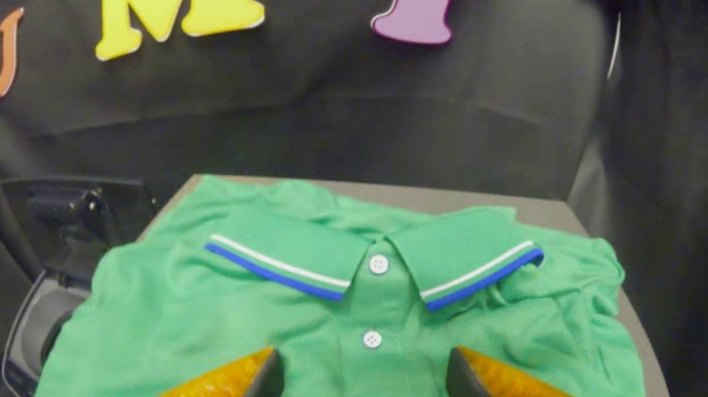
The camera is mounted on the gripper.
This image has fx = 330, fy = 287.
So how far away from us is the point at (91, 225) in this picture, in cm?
The point at (91, 225) is at a depth of 33.2 centimetres.
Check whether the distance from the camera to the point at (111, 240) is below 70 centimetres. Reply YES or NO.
YES.
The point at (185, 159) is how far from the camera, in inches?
The point at (185, 159) sits 25.1 inches from the camera.
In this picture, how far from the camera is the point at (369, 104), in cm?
The z-distance from the camera to the point at (369, 104) is 58.0 centimetres.
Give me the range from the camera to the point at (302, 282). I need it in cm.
The point at (302, 282) lies at roughly 15.3 centimetres from the camera.
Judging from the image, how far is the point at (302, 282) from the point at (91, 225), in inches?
distance from the point at (302, 282) to the point at (91, 225) is roughly 14.6 inches
